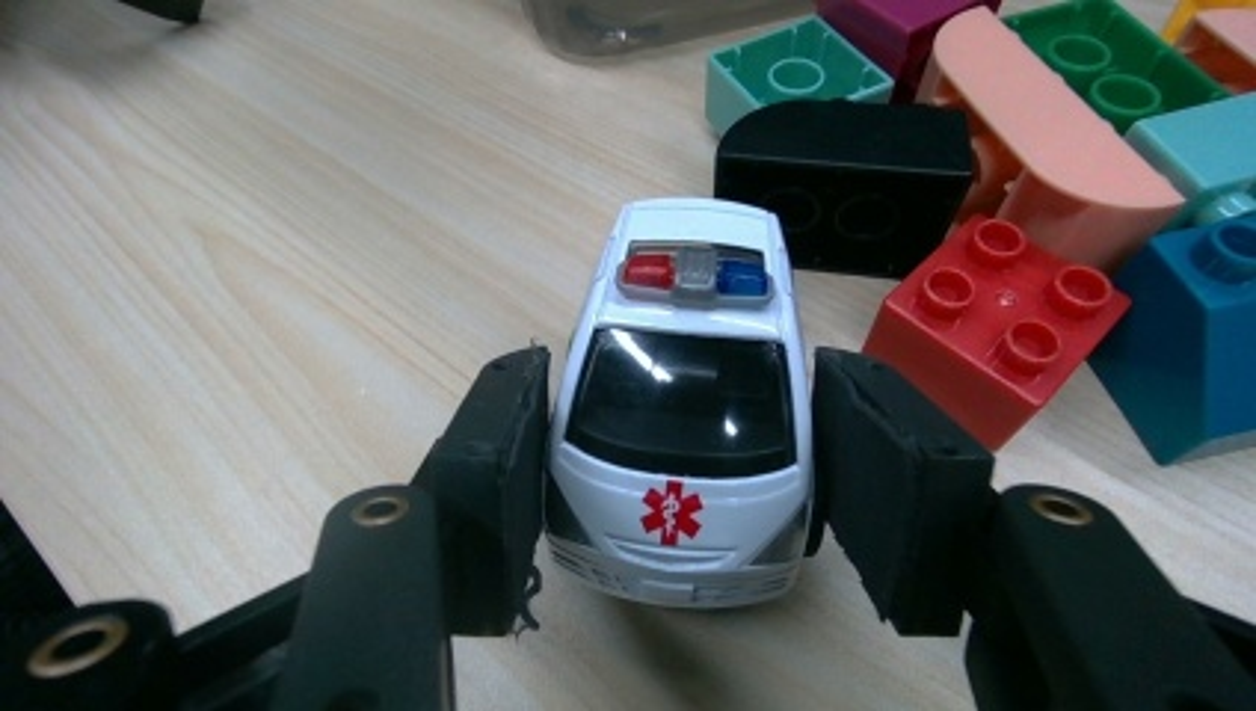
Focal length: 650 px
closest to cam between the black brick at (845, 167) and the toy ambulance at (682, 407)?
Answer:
Looks like the toy ambulance.
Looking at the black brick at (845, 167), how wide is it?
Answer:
It measures about 4.7 centimetres.
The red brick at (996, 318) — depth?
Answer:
11.5 centimetres from the camera.
